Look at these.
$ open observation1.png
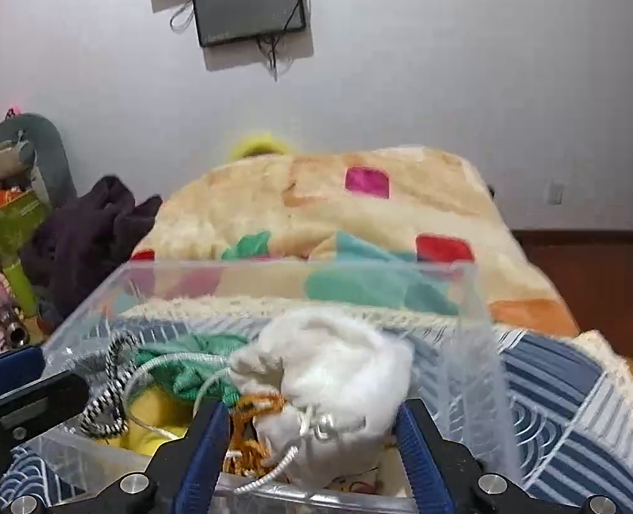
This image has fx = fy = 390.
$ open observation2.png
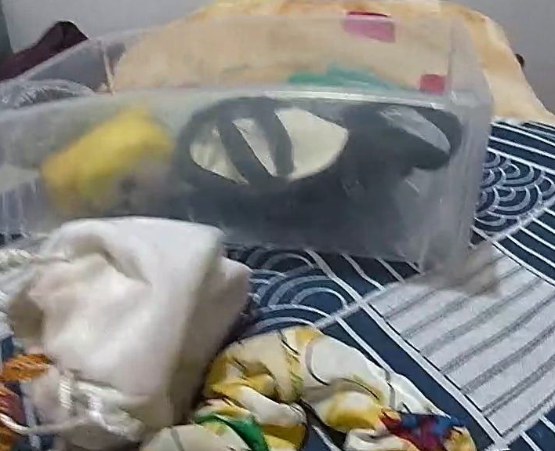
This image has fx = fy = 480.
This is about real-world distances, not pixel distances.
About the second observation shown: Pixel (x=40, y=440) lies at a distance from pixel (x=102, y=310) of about 6 centimetres.
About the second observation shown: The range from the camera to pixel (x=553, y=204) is 21 centimetres.
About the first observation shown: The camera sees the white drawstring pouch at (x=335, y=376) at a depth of 12 centimetres.
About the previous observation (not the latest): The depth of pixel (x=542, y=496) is 15 centimetres.
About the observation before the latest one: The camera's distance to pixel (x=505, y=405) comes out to 13 centimetres.
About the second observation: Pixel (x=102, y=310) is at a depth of 12 centimetres.
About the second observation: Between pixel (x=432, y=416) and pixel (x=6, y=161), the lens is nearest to pixel (x=432, y=416).
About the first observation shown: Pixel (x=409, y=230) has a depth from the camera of 58 centimetres.
